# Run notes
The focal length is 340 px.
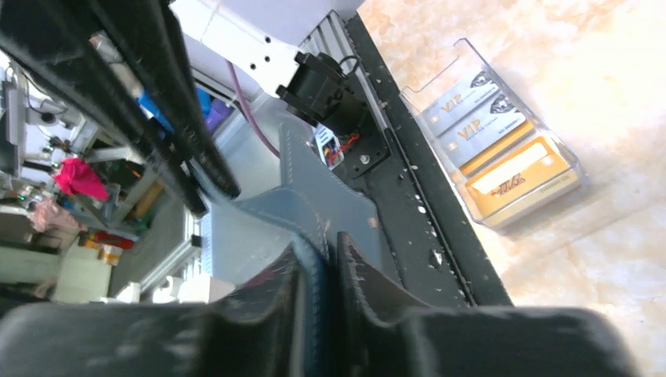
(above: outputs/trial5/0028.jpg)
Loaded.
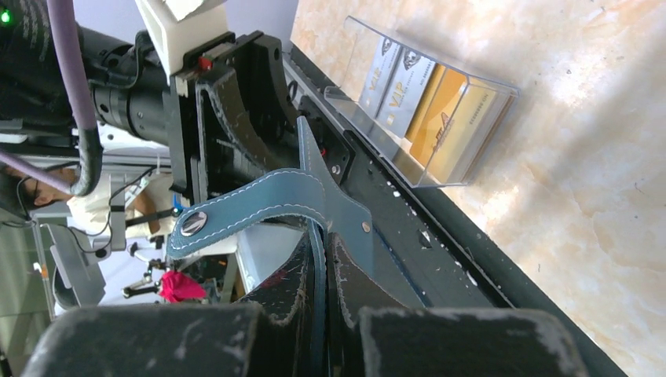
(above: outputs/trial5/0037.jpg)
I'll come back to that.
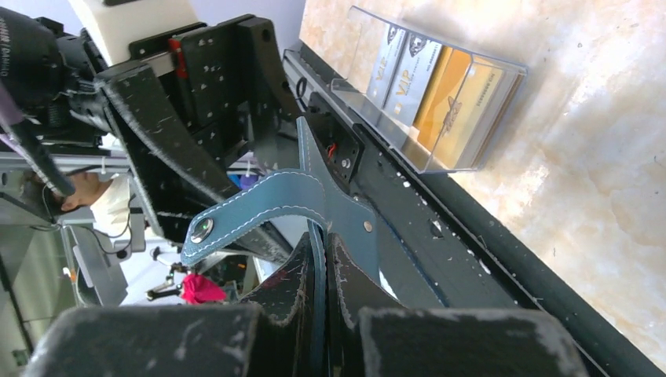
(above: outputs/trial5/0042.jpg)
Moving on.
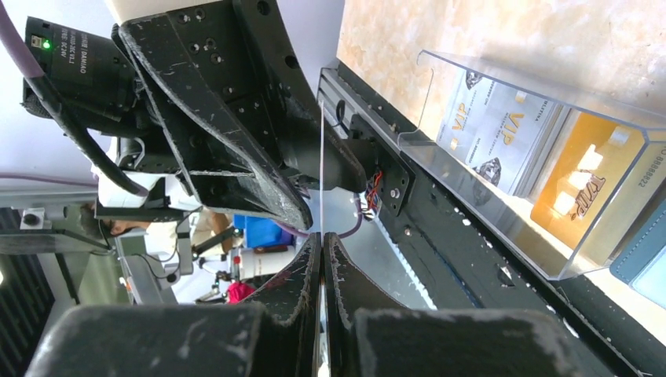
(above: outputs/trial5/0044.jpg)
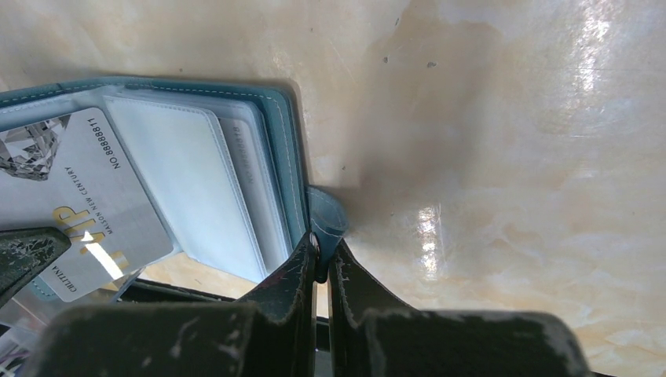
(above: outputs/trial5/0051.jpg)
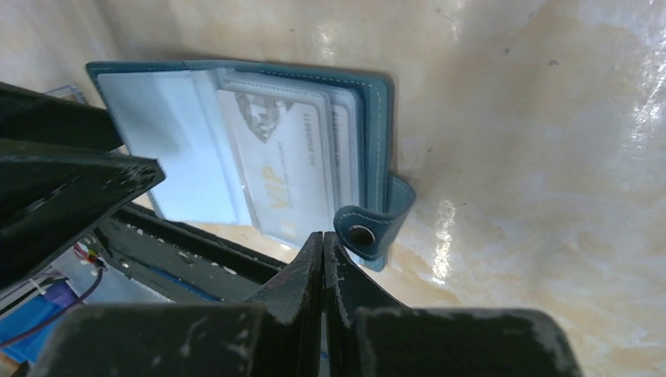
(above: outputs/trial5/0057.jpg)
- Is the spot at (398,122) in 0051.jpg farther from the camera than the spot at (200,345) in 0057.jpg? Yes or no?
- yes
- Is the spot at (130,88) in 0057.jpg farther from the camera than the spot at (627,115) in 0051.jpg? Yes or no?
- yes
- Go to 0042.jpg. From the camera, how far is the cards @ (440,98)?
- 11.6 inches
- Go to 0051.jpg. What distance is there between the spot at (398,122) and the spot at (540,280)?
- 3.2 inches
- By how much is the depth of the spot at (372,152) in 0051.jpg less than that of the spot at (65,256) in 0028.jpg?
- 175.2 inches
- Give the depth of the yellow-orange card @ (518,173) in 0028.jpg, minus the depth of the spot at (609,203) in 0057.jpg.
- 8.4 inches
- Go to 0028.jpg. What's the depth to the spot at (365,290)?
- 3.3 inches
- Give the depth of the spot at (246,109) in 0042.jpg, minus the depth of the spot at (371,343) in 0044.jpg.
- 7.6 inches
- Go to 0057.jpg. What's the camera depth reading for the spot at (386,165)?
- 5.5 inches
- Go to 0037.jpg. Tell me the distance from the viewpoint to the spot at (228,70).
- 6.8 inches
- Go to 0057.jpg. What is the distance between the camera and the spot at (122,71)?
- 6.3 inches
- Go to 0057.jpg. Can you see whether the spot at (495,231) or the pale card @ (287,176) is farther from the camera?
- the pale card @ (287,176)
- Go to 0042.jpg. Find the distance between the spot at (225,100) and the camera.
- 8.1 inches
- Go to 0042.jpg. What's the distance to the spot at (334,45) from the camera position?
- 21.0 inches
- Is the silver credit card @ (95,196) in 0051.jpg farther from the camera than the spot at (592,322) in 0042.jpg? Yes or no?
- no
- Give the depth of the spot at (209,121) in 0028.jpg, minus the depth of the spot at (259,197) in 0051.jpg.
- 30.4 inches
